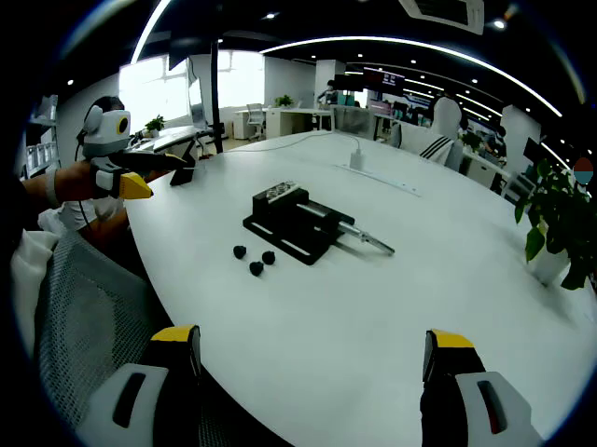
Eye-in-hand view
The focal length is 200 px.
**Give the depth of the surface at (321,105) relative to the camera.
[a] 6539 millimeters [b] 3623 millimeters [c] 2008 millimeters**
[b] 3623 millimeters

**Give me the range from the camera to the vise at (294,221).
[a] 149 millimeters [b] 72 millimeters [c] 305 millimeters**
[c] 305 millimeters

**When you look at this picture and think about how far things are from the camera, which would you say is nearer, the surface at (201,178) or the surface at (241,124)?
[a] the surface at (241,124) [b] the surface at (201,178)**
[b] the surface at (201,178)

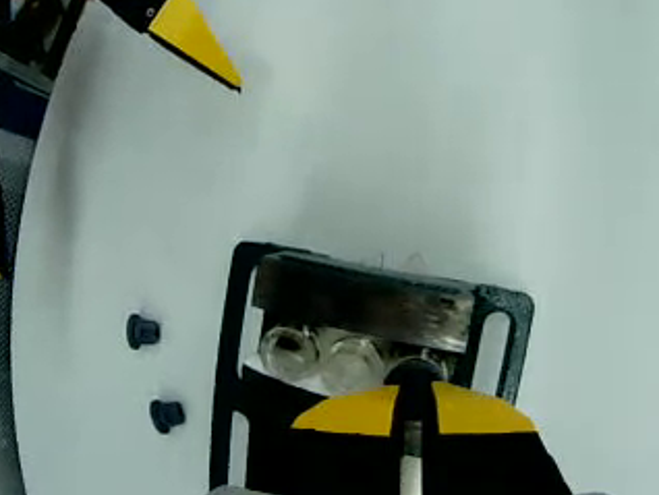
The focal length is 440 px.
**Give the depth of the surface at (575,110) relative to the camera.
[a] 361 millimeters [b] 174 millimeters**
[b] 174 millimeters

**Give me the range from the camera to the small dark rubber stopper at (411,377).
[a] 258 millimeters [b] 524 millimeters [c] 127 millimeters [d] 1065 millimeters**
[c] 127 millimeters

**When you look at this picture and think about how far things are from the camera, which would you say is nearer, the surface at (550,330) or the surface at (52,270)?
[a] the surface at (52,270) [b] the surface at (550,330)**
[b] the surface at (550,330)

